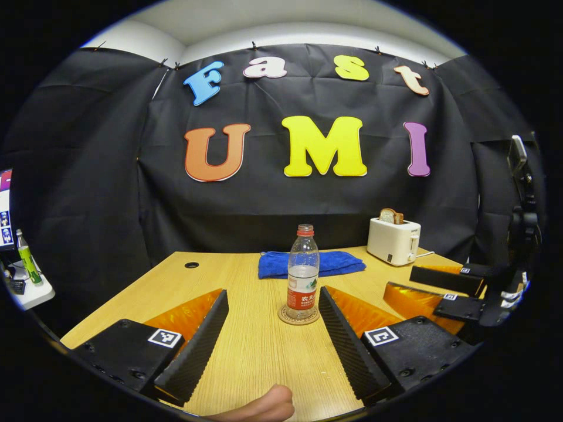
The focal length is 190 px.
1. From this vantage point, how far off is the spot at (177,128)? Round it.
68 centimetres
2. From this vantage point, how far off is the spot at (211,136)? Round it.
68 centimetres
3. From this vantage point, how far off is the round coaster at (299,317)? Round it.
30 centimetres
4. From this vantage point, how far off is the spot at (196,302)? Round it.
11 centimetres
